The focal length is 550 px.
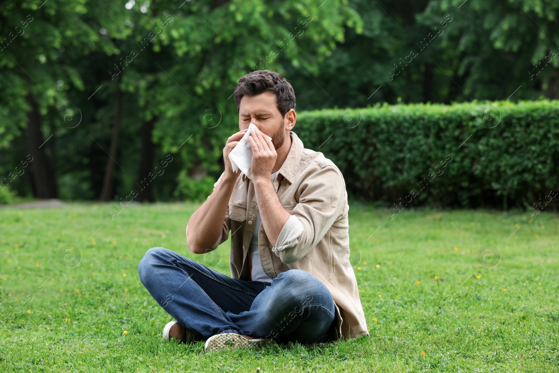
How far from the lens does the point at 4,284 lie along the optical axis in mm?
5316

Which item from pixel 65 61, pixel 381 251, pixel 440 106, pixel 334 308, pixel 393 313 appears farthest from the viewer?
pixel 65 61

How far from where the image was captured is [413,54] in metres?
19.2

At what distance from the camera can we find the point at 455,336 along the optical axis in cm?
353

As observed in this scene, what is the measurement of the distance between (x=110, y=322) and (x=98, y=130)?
17.0 m

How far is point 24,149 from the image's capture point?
907 inches

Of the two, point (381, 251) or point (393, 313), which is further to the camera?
point (381, 251)

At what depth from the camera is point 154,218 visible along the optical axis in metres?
9.80

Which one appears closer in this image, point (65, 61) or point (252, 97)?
point (252, 97)

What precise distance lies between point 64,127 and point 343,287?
812 inches

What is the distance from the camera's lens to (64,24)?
12.6 meters

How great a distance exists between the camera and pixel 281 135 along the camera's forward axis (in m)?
3.18

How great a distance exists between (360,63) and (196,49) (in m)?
7.45

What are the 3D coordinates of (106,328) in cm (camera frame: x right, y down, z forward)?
(-125, 102, 395)

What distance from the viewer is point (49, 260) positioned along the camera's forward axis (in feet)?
20.9

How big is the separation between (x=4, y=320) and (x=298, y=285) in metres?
2.57

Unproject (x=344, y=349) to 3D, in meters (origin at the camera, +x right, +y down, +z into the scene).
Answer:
(0.37, 0.93, 3.16)

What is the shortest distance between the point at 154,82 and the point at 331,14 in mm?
5802

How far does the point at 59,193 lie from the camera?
27359mm

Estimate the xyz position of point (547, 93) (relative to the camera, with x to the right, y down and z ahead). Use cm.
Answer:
(787, -272, 1614)

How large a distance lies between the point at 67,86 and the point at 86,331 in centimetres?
1422

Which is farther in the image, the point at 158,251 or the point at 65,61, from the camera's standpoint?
the point at 65,61

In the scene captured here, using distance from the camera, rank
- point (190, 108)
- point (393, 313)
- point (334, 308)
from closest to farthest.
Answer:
point (334, 308) → point (393, 313) → point (190, 108)
